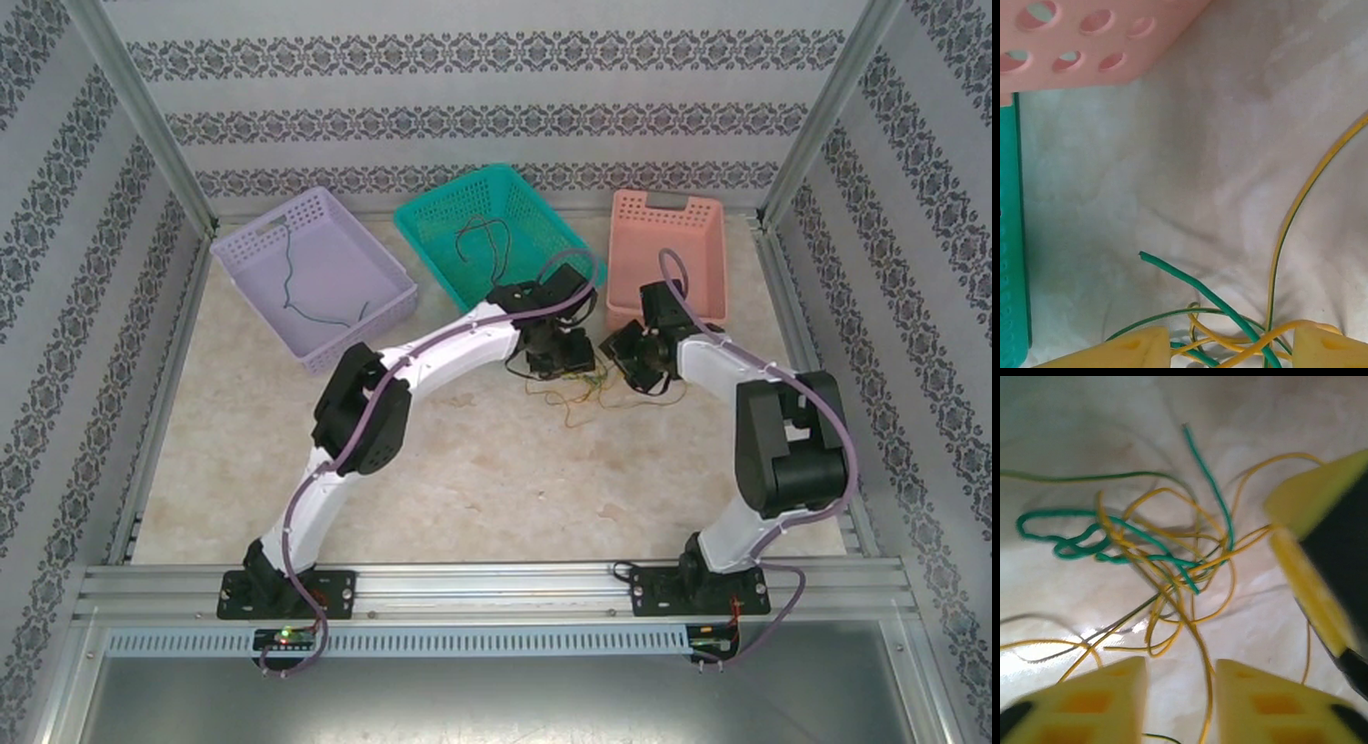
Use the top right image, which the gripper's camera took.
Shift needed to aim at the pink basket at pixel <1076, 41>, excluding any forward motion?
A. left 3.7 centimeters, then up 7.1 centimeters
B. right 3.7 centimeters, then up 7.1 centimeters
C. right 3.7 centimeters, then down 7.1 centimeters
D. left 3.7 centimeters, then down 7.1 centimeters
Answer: A
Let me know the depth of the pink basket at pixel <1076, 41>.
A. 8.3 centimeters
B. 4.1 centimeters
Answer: A
